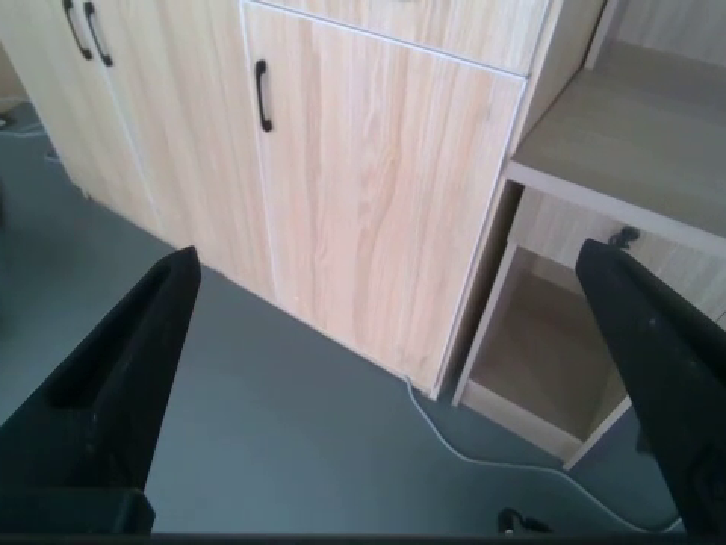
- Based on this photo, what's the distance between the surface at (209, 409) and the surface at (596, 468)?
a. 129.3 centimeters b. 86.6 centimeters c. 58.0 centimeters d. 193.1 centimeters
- b. 86.6 centimeters
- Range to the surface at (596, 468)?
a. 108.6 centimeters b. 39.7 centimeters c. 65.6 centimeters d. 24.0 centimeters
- a. 108.6 centimeters
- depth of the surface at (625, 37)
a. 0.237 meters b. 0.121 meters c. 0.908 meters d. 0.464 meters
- c. 0.908 meters
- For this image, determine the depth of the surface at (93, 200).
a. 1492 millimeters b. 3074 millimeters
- a. 1492 millimeters
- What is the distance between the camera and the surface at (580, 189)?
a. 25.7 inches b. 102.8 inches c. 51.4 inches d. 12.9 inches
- a. 25.7 inches
